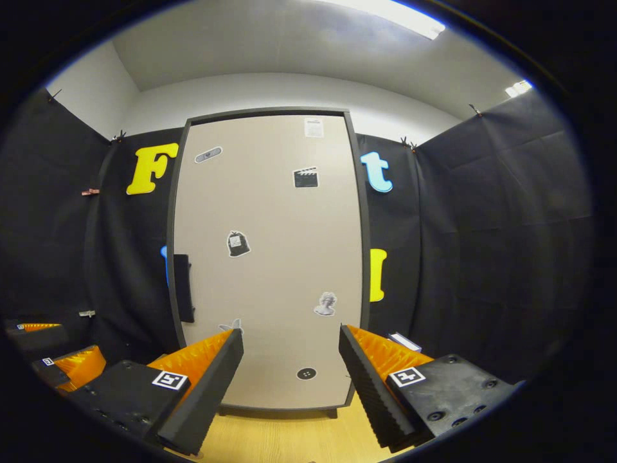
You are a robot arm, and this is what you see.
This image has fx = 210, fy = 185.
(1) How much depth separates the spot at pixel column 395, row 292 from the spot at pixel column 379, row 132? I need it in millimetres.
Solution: 346mm
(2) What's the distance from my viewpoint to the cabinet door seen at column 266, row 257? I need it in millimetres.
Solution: 329mm
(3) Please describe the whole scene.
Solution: A wide, round fisheye view shows a tall beige door-like panel with a dark frame and several stickers on it. Black fabric hangs on both sides, with colourful letters attached near the panel. Two black and orange gripper fingers reach in from the bottom.
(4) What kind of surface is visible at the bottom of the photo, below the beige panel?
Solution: It is a light, yellowish surface that looks like wood.
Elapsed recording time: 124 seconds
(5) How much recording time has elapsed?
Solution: 124 seconds
